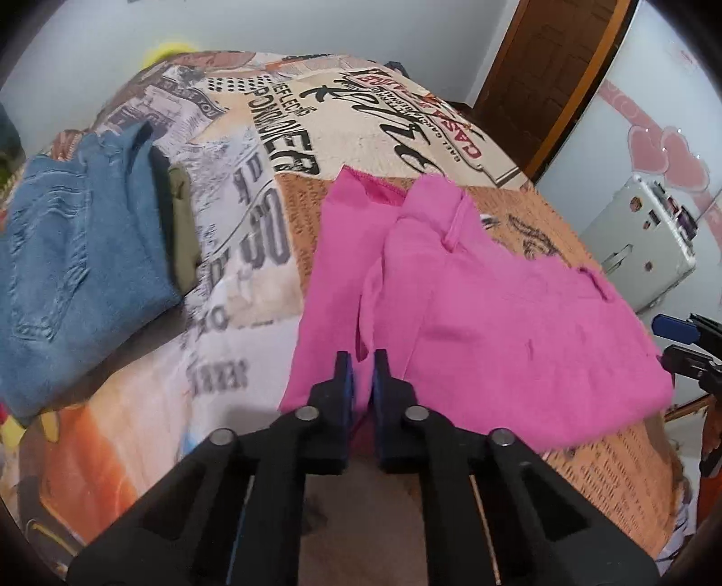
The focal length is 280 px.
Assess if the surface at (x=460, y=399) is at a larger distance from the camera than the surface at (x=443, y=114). no
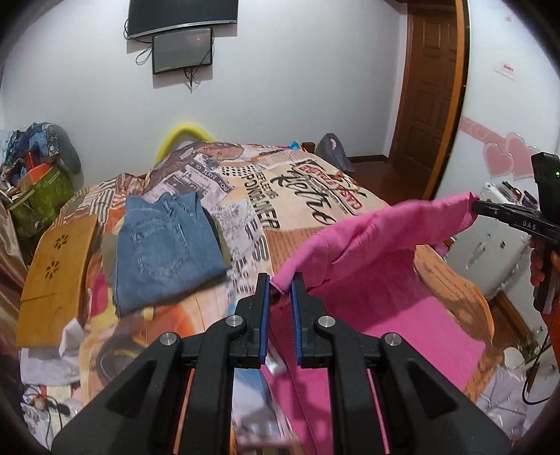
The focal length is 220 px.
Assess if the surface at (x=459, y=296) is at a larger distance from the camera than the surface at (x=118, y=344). yes
